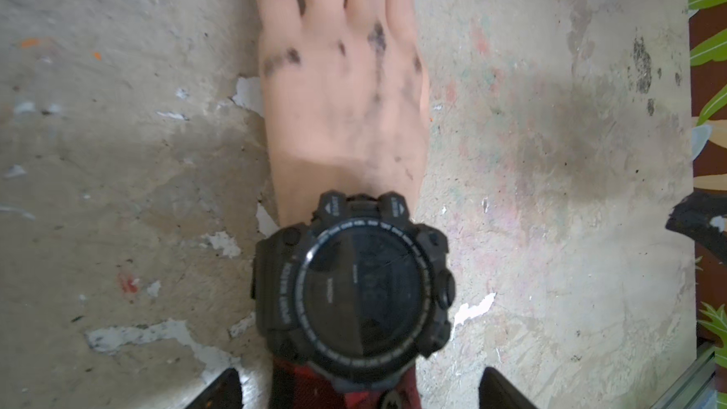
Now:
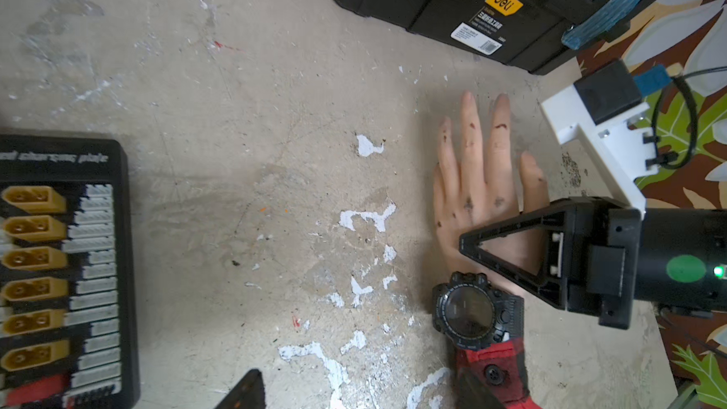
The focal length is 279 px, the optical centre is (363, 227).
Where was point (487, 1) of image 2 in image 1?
out of view
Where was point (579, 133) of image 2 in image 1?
moved
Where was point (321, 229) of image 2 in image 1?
[191, 107]
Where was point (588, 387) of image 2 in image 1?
[605, 358]
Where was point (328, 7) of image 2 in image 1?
out of view
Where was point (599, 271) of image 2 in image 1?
moved
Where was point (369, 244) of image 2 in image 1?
hidden
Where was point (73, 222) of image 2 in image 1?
out of view
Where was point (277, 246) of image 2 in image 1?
[74, 133]
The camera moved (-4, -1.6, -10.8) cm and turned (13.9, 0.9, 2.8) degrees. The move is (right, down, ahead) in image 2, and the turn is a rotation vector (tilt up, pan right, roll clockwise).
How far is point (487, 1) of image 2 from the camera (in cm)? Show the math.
Match in image 1: out of view, so can't triangulate
Depth by eye ≈ 30.4 cm
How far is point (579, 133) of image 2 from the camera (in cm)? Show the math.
Match in image 1: it moved, so can't triangulate
Depth by eye ≈ 18.4 cm
